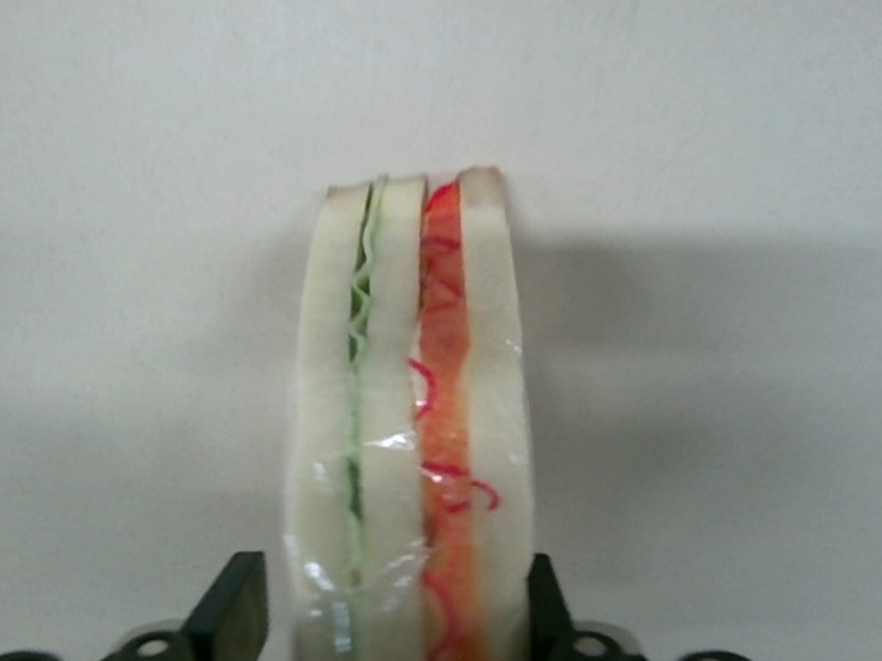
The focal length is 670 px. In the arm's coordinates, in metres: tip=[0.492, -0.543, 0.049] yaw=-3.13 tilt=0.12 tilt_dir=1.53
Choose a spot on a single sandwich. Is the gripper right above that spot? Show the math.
Single sandwich: pixel (406, 480)
Where the gripper would land: (395, 579)
Offset right in the picture ≈ 0.005 m
Offset up in the picture ≈ 0.042 m
Picture right, in the arm's axes = (cos(yaw), sin(yaw)) = (cos(-3.13), sin(-3.13)) = (-1.000, -0.012)
Picture up, in the arm's axes = (-sin(yaw), cos(yaw)) = (0.012, -1.000)
Move = offset right · picture right + offset up · picture up = 0.005 · (-1.000, -0.012) + 0.042 · (0.012, -1.000) = (-0.004, -0.042) m
Target = tip + move = (0.492, -0.543) + (-0.004, -0.042) = (0.488, -0.585) m
Length of the move = √((-0.004)² + (-0.042)²) = 0.042 m
Lined up (within 0.02 m)? 0.042 ≥ 0.02, so no
